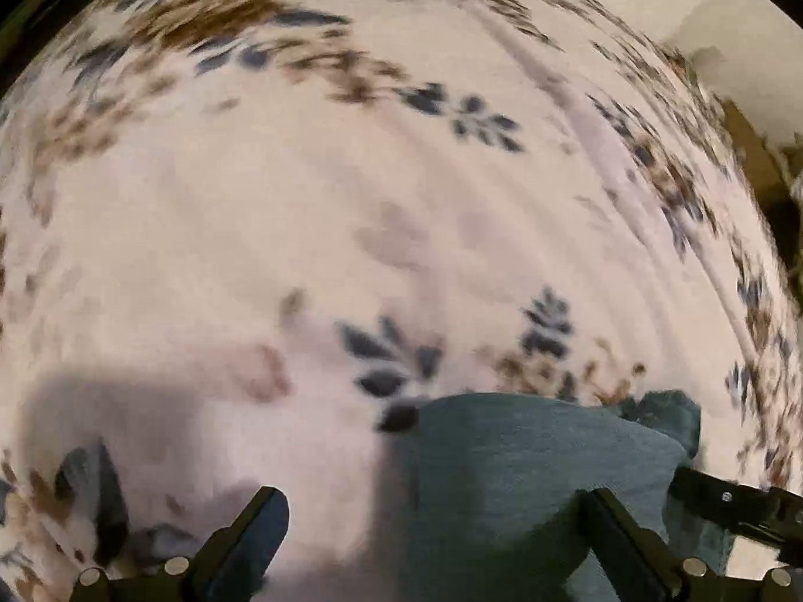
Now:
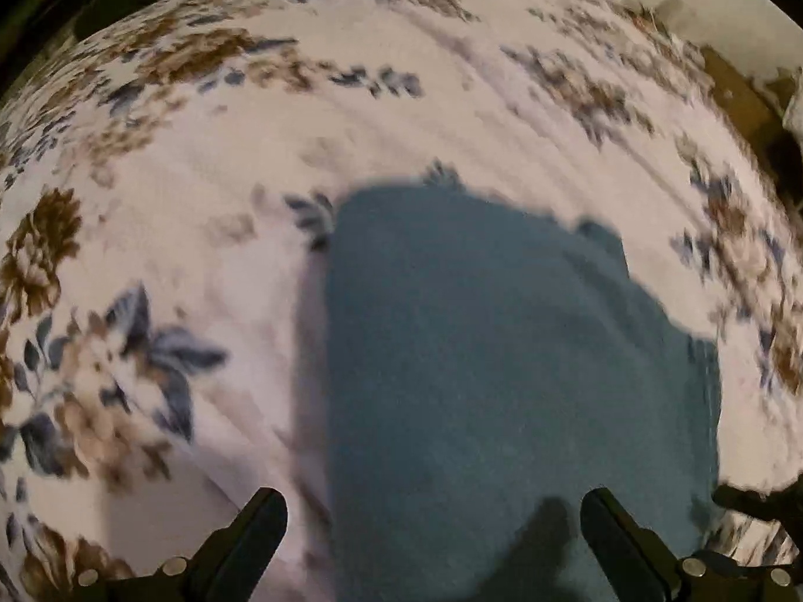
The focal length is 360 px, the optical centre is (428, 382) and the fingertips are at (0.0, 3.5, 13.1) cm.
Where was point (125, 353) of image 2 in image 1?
[100, 550]
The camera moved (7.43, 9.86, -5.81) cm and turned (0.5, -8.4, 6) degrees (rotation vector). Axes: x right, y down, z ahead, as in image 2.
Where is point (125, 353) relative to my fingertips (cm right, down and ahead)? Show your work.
Match in image 1: (100, 550)
Lens distortion: too large to triangulate
Estimated depth ≈ 16.2 cm
Right of the camera ≈ -18.6 cm
Down from the camera ≈ -1.8 cm
From the fingertips = (right, down, depth) − fingertips = (-18.6, -1.8, 16.2) − (0.0, 3.5, 13.1) = (-18.6, -5.3, 3.1) cm
Between the fingers? no
